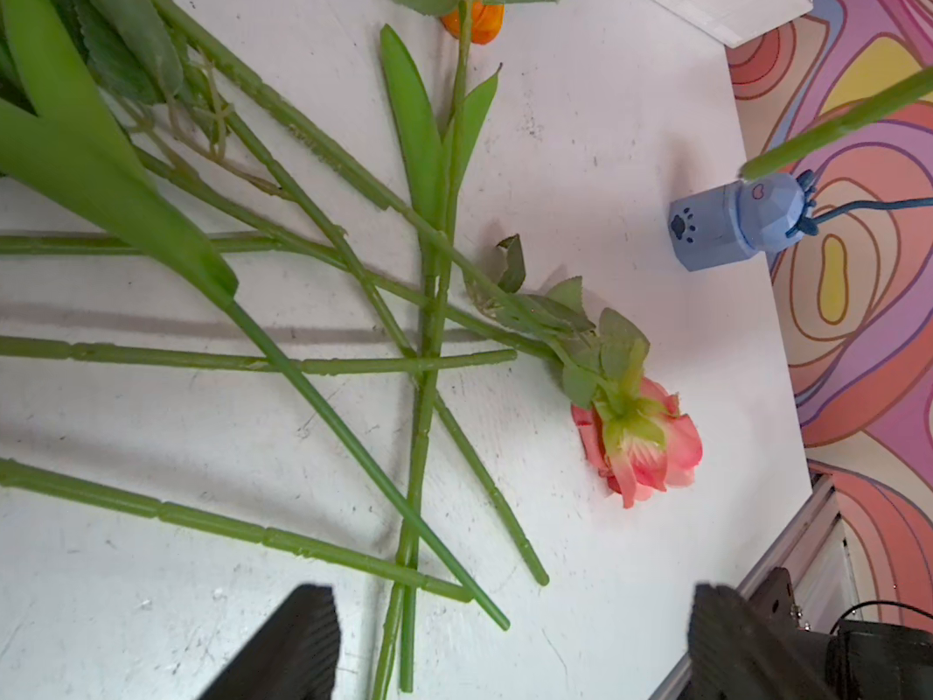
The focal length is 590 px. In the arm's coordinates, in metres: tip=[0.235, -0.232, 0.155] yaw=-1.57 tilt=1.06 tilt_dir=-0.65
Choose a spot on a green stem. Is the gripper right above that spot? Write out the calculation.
Green stem: pixel (25, 479)
Going straight down, the gripper lands at: (181, 551)
Offset right in the picture ≈ -0.044 m
Offset up in the picture ≈ 0.020 m
Picture right, in the arm's axes = (cos(yaw), sin(yaw)) = (cos(-1.57), sin(-1.57)) = (0.001, -1.000)
Picture up, in the arm's axes = (-sin(yaw), cos(yaw)) = (1.000, 0.001)
Move = offset right × picture right + offset up × picture up = -0.044 × (0.001, -1.000) + 0.020 × (1.000, 0.001) = (0.020, 0.044) m
Target = tip + move = (0.235, -0.232) + (0.020, 0.044) = (0.255, -0.188) m
Distance to move = √(0.020² + 0.044²) = 0.048 m
Lined up (within 0.02 m)? 0.048 ≥ 0.02, so no
